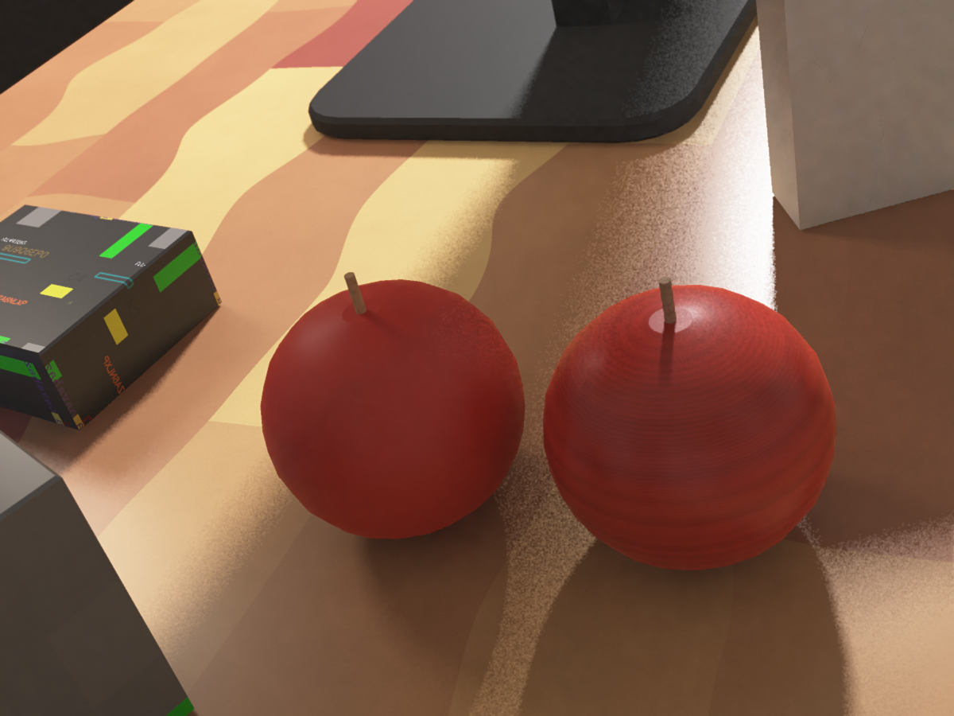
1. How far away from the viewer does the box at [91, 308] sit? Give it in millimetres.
369 millimeters
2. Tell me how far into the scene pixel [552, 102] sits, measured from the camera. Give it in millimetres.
460 millimeters
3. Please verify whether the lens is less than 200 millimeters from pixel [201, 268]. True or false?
false
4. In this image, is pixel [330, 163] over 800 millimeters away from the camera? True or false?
false
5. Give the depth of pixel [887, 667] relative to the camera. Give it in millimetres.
245 millimeters
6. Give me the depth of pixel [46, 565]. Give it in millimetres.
235 millimeters
